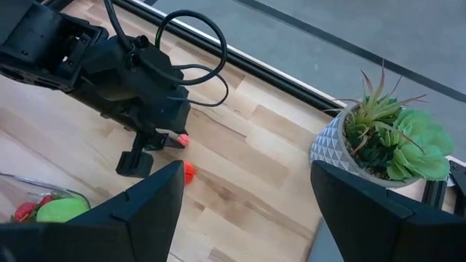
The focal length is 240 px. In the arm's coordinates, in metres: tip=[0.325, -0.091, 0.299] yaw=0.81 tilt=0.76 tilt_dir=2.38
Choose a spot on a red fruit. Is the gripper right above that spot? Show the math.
Red fruit: pixel (23, 213)
Where the gripper would land: (237, 212)
Error right in the image: about -0.321 m
Error up in the image: about -0.007 m
Image right, in the arm's axes = (cos(yaw), sin(yaw)) = (cos(0.81), sin(0.81)) = (0.689, 0.724)
Image up, in the arm's axes = (-sin(yaw), cos(yaw)) = (-0.724, 0.689)
Move = error right * image right + error up * image up = -0.321 * (0.689, 0.724) + (-0.007) * (-0.724, 0.689) = (-0.216, -0.237) m
Goal = tip + move = (0.325, -0.091) + (-0.216, -0.237) = (0.109, -0.328) m
Distance to move = sqrt((-0.216)^2 + (-0.237)^2) = 0.321 m
Lined up (within 0.02 m)? 0.321 >= 0.02, so no
